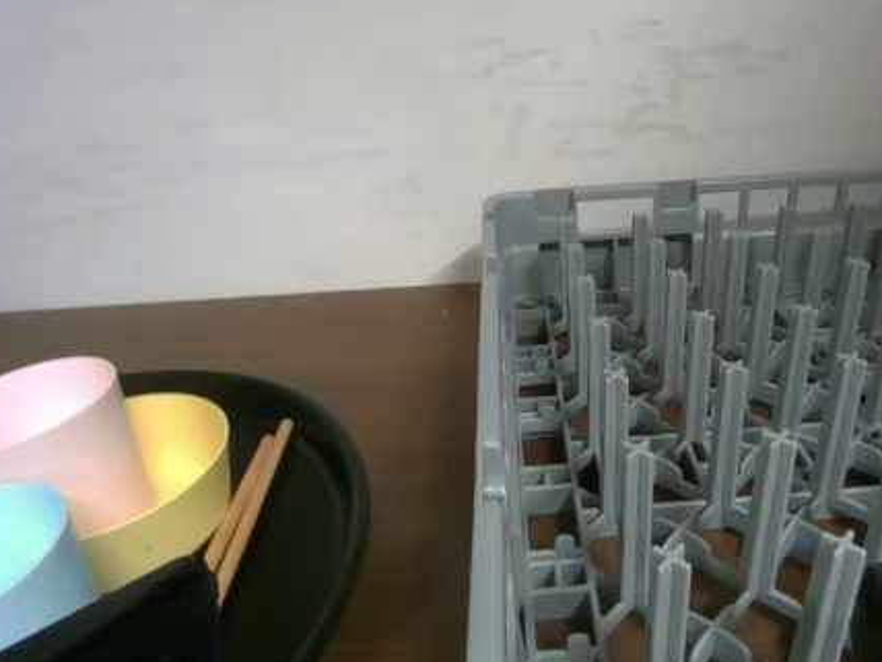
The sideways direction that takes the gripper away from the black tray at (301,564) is right.
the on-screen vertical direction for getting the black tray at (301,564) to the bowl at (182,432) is up
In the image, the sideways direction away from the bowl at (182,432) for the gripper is right.
